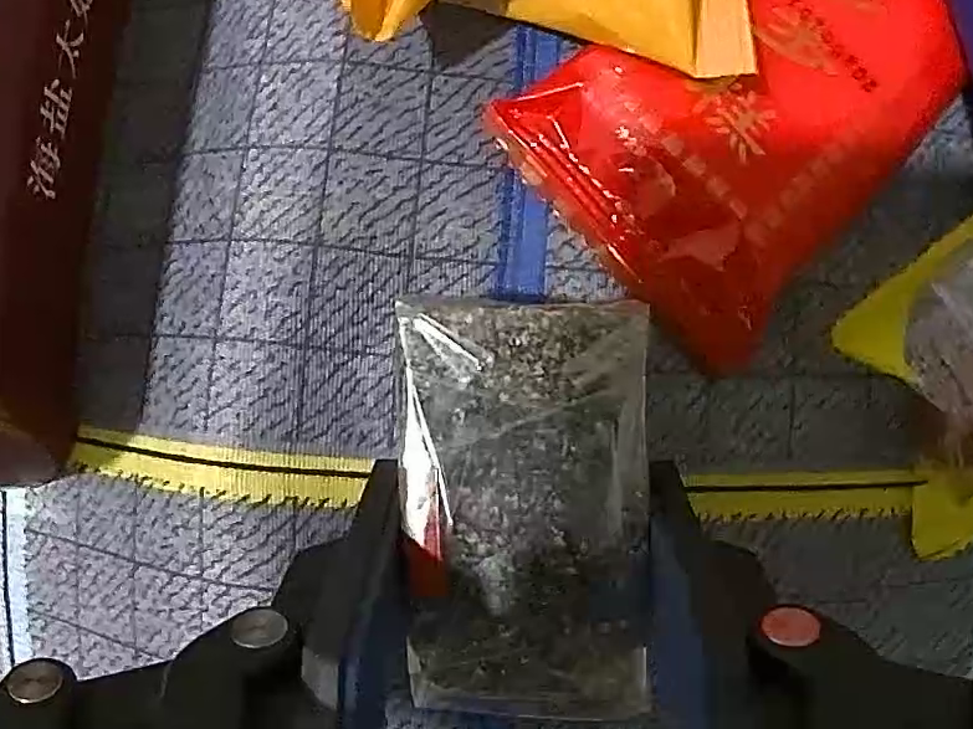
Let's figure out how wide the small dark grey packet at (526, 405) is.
The estimated width of the small dark grey packet at (526, 405) is 3.4 cm.
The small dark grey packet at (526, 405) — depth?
Looking through the camera, the small dark grey packet at (526, 405) is about 10.5 cm away.
